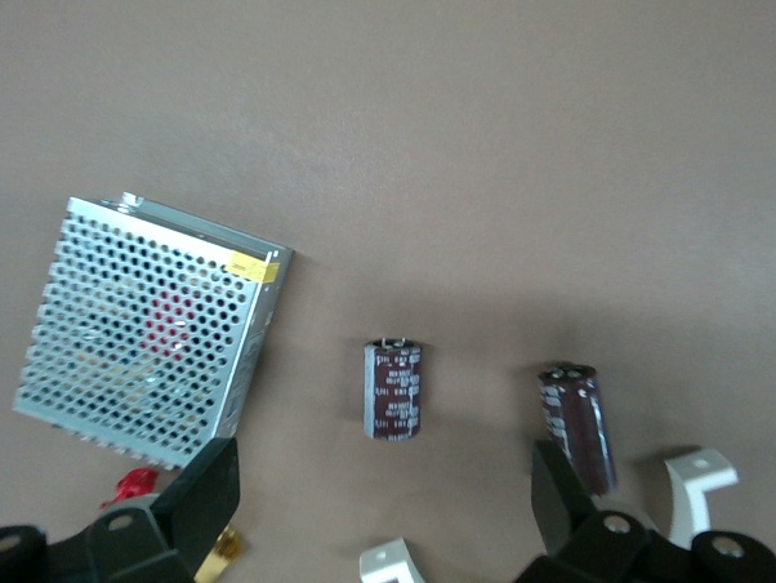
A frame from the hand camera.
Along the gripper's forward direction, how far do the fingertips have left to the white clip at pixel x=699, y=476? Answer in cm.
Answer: Roughly 8.2 cm.
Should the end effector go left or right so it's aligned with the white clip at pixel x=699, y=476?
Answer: Right.
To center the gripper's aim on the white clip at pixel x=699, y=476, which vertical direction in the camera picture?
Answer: Down.
